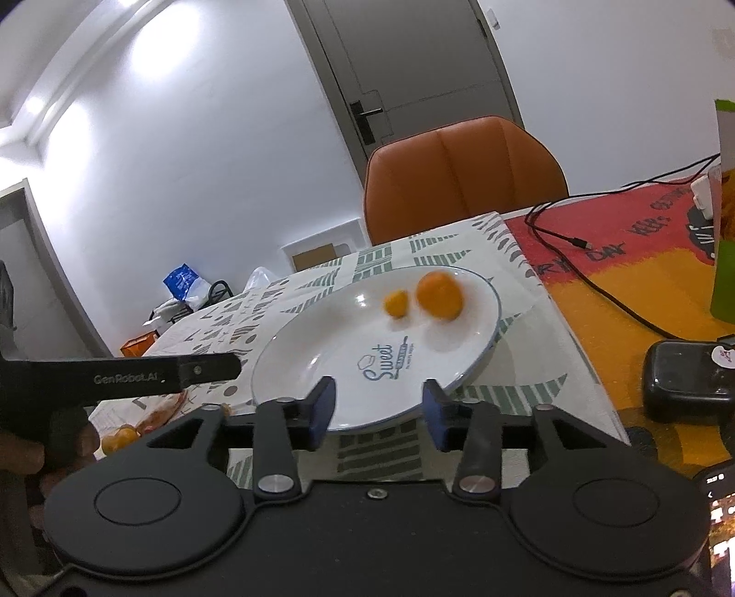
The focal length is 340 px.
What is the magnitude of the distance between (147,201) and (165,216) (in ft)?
0.565

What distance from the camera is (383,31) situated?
4.183ft

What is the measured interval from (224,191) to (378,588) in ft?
6.530

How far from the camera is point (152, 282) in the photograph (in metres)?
1.994

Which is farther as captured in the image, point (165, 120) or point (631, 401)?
point (165, 120)

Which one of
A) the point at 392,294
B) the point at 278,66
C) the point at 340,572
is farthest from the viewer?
the point at 278,66

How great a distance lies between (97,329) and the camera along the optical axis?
6.859 ft

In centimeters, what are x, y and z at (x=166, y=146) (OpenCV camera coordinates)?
(-123.8, -92.3, 157.1)

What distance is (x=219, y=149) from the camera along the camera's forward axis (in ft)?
5.218

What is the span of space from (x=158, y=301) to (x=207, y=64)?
159.0cm

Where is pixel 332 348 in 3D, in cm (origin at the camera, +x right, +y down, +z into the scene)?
(-4.3, 4.2, 32.2)

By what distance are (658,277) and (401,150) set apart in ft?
2.114

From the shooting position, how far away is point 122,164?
63.22 inches

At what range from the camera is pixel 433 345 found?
0.893 feet

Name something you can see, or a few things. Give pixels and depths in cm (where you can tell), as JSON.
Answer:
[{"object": "phone", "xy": [721, 515]}, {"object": "black case", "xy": [689, 381]}, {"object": "larger orange", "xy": [439, 295], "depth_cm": 27.1}, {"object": "white plate", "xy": [313, 349], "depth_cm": 31.8}, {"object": "small yellow-orange fruit", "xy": [396, 303], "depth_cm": 31.7}, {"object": "black cable", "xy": [593, 285]}]

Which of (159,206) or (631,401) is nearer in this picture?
(631,401)

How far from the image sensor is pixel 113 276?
1985mm

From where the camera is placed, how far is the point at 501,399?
0.204 m
